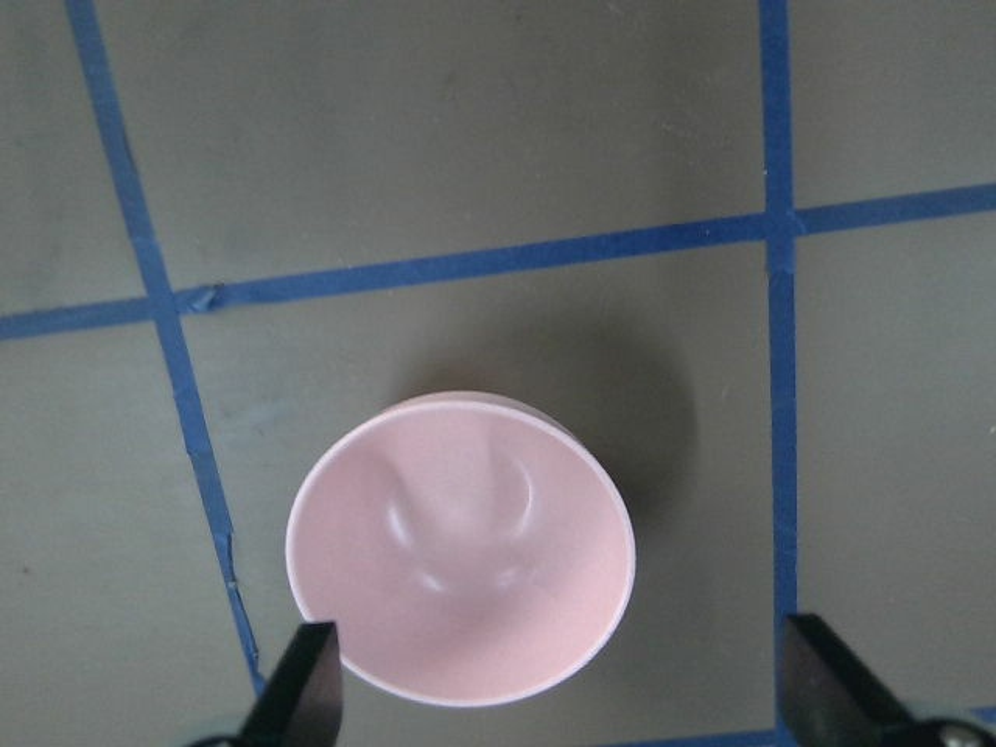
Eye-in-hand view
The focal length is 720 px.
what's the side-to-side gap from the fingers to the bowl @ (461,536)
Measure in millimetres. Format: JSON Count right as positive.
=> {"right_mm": -30}
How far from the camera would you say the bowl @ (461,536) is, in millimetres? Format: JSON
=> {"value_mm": 299}
